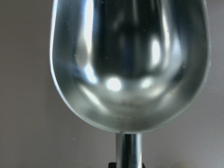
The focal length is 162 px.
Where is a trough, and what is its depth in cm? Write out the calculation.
Position in the image: (130, 63)
Opposite edges: (54, 84), (203, 84)
Apparent size = 203 - 54 = 149 px
Actual size ≈ 10.5 cm
Distance from the camera = focal length · actual size / apparent size = 162 · 10.5 / 149 = 11.4 cm
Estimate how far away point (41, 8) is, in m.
0.26
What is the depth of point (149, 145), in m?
0.38
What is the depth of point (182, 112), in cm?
11.4
